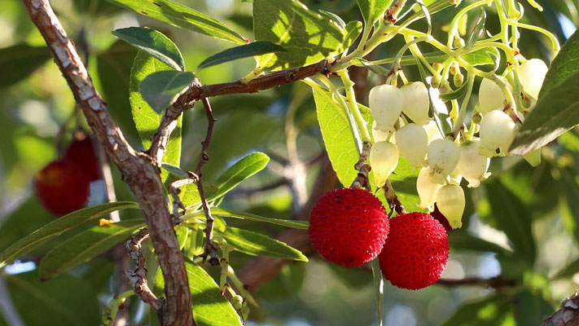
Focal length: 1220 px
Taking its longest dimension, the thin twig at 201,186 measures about 4.2cm.
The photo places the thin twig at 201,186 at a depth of 31.3cm.
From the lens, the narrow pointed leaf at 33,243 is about 33.4cm away.
